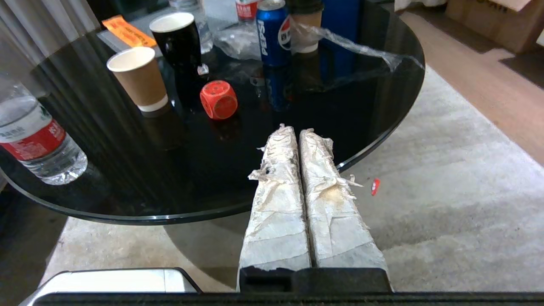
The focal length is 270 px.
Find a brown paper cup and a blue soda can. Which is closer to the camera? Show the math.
Brown paper cup: at (133, 65), depth: about 45.3 cm
Blue soda can: at (273, 14), depth: about 50.4 cm
Depths: 45.3 < 50.4
Closer to the camera: brown paper cup
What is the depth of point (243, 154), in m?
0.416
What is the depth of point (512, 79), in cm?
116.3
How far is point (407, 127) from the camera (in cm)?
100.1
